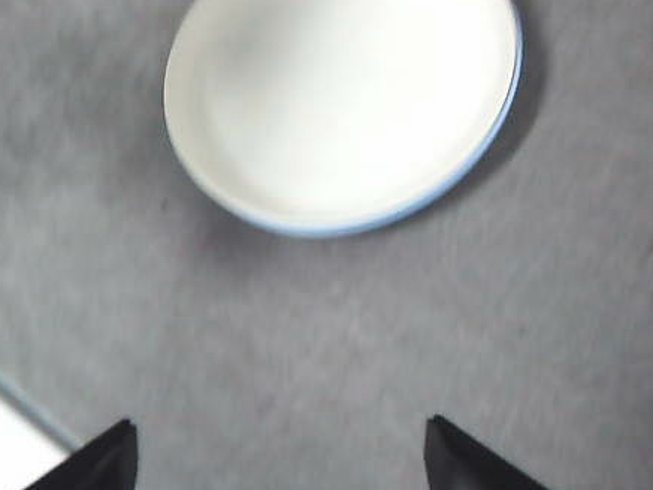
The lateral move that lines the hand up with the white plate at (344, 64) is 4.1 cm right.
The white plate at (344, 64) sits 41.3 cm from the camera.
